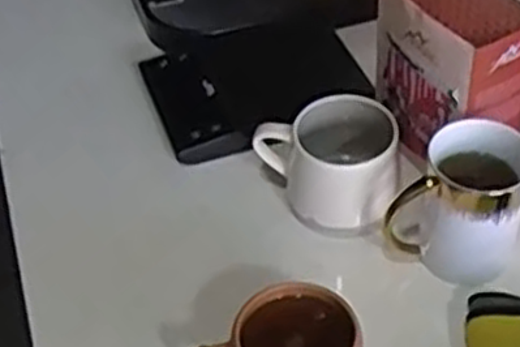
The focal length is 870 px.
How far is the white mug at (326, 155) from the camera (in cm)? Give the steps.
Endpoints: (251, 146), (398, 146)
Real size ≈ 11.2 cm
Apparent size = 398 - 251 = 147 px
Distance from the camera = focal length × real size / apparent size = 870 × 11.2 / 147 = 66.3 cm
